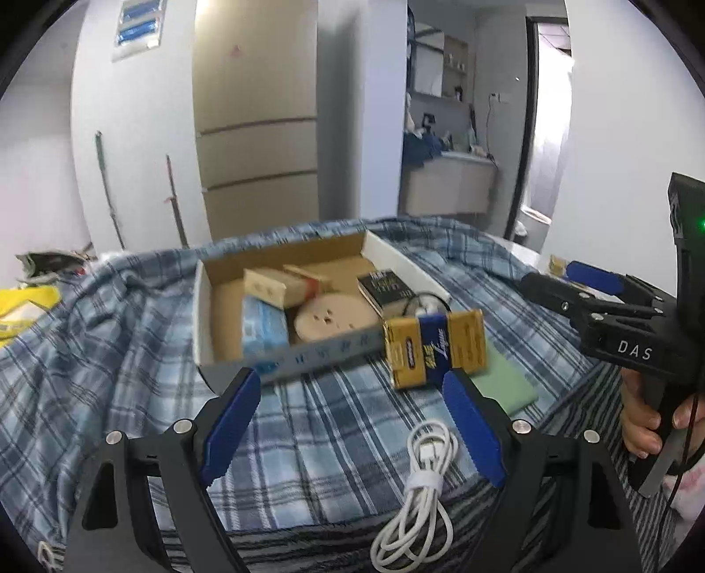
<question>In terms of distance to the camera, which is greater: the point at [139, 247] or the point at [323, 297]?</question>
<answer>point at [139, 247]</answer>
<question>Could you figure out which of the point at [294, 393] and the point at [558, 333] is farther away?</question>
<answer>point at [558, 333]</answer>
<question>Okay, how far behind the point at [222, 460] does the point at [442, 102] sit, in inches? Round it. Number only.</question>
<answer>59</answer>
<question>How far are the point at [139, 247] and the point at [294, 393] from each other, in inches? Round it. Number only.</question>
<answer>70</answer>
<question>Let me know the depth of the point at [376, 242]. Report lengths in inches. Round it. Number only.</question>
<answer>15</answer>
